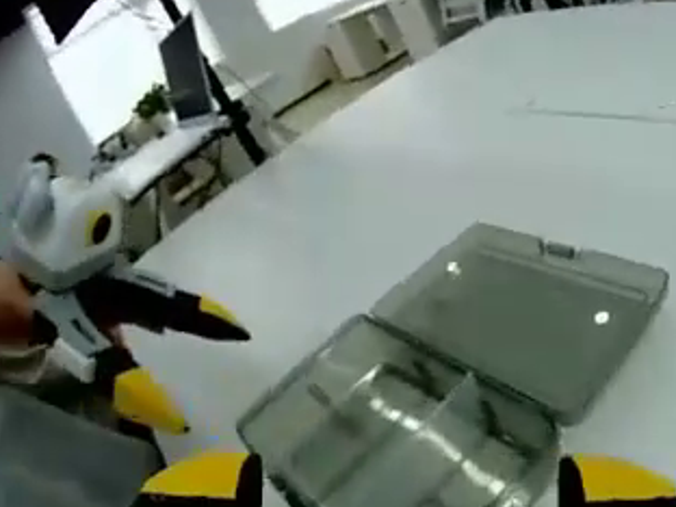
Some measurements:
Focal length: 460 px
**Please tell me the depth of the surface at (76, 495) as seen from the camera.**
approx. 0.259 metres

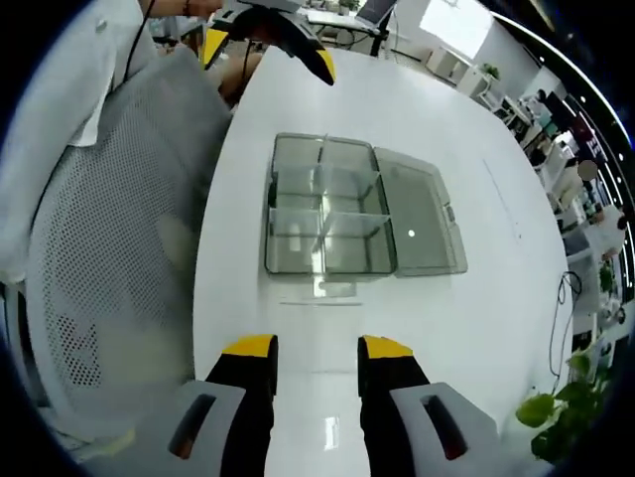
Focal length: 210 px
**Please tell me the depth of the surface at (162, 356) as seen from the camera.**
approx. 0.133 metres

